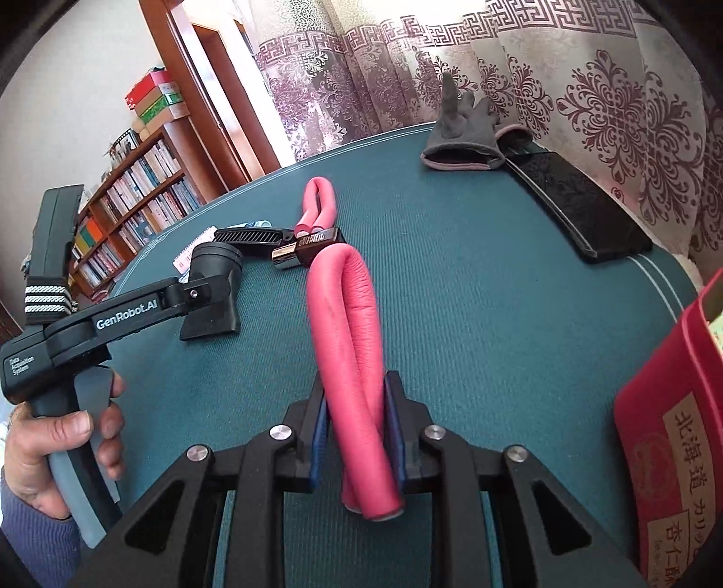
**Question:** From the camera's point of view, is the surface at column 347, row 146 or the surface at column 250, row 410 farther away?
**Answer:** surface at column 347, row 146

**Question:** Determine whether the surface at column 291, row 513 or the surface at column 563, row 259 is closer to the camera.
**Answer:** surface at column 291, row 513

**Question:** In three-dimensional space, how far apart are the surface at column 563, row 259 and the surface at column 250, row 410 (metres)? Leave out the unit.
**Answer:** 0.217

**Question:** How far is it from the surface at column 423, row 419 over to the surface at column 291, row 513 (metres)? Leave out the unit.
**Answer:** 0.080

